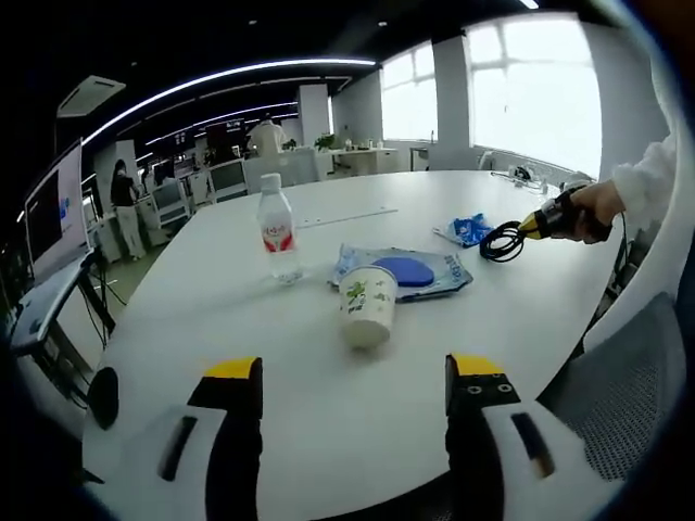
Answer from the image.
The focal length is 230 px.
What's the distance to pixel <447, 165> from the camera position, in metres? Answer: Somewhere near 2.91 m.
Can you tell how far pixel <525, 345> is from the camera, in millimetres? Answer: That's 213 mm.
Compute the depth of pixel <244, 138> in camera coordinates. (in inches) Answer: It's 113 in away.
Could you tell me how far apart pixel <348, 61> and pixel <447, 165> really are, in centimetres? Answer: It's about 297 cm.
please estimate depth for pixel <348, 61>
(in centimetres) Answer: Approximately 328 cm.
